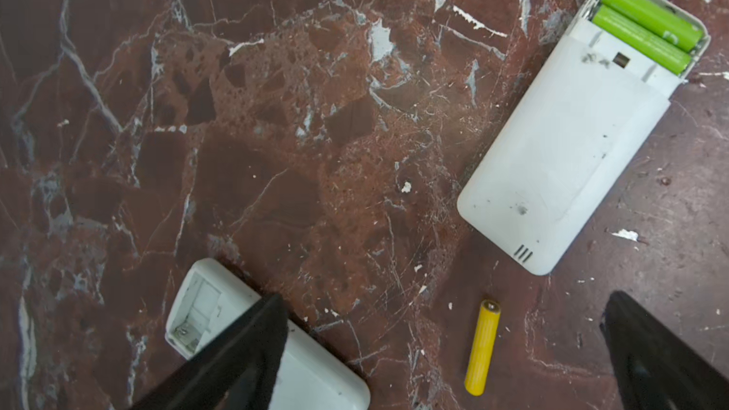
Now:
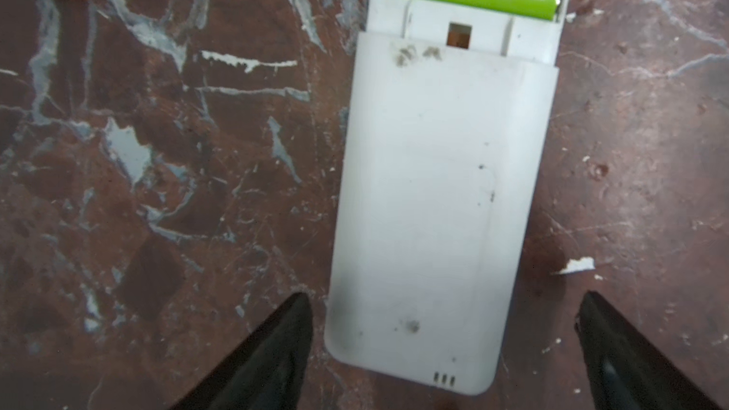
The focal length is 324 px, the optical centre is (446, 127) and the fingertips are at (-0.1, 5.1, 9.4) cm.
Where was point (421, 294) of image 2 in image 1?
[536, 192]
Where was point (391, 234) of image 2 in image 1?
[534, 149]
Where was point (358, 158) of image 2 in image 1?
[531, 100]
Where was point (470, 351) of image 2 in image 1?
[549, 242]
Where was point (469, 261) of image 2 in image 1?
[573, 186]
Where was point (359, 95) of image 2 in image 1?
[549, 67]
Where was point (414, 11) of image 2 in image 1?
[601, 37]
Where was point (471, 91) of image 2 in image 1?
[617, 92]
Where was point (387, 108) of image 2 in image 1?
[565, 81]
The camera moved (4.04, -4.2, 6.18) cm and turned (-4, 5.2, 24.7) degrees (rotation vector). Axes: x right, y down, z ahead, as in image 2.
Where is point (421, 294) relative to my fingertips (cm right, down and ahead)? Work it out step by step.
In image 1: (536, 192)
Lens distortion: small
With the camera's turn undone = (536, 192) rotated by (4, -5.2, -24.7) degrees = (519, 132)
Disparity in y = 132 - 294 = -162 px
Pixels from centre = 132 - 127 = 5 px
Depth = (focal length * move down - pixels from centre * move ahead) / disparity = (324 * (-4.2) - 5 * 6.18) / (-162) = (-1360.8 - 30.9) / (-162) = -1391.7 / (-162) = 8.6 cm
Right of the camera ≈ -0.7 cm
Down from the camera ≈ 4.1 cm
From the fingertips = (right, down, depth) - fingertips = (-0.7, 4.1, 8.6) - (-0.1, 5.1, 9.4) = (-0.6, -1.0, -0.8) cm
Between the fingers? maybe
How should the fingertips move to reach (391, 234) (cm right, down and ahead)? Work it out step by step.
In image 1: (534, 149)
Lens distortion: small
With the camera's turn undone = (534, 149) rotated by (4, -5.2, -24.7) degrees = (500, 95)
Disparity in y = 95 - 234 = -139 px
Pixels from centre = 95 - 127 = -32 px
Depth = (focal length * move down - pixels from centre * move ahead) / disparity = (324 * (-4.2) - (-32) * 6.18) / (-139) = (-1360.8 - (-197.76)) / (-139) = -1163.04 / (-139) = 8.4 cm
Right of the camera ≈ -1.4 cm
Down from the camera ≈ 2.6 cm
From the fingertips = (right, down, depth) - fingertips = (-1.4, 2.6, 8.4) - (-0.1, 5.1, 9.4) = (-1.3, -2.5, -1.0) cm
Between the fingers? no
